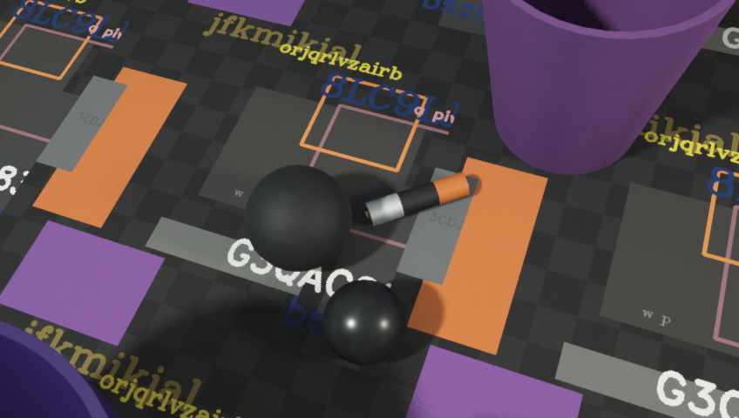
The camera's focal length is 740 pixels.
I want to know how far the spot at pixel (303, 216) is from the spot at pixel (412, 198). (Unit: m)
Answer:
0.056
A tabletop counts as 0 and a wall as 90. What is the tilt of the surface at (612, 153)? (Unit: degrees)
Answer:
82
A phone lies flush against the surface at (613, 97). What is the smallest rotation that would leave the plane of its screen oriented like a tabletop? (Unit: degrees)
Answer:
82
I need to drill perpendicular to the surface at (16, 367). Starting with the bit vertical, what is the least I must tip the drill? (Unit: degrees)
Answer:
83
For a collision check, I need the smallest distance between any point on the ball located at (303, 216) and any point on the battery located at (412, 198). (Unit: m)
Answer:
0.009
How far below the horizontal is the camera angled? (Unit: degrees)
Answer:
60
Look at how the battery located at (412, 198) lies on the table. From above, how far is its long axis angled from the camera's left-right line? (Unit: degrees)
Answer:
18
